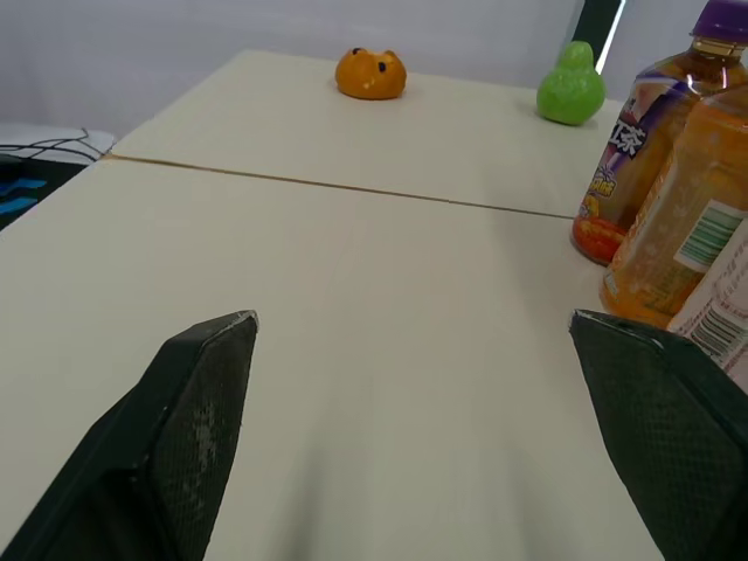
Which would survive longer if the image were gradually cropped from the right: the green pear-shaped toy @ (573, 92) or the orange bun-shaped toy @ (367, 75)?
The orange bun-shaped toy.
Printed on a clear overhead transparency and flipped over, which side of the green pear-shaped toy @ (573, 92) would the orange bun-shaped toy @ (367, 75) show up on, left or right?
Right.
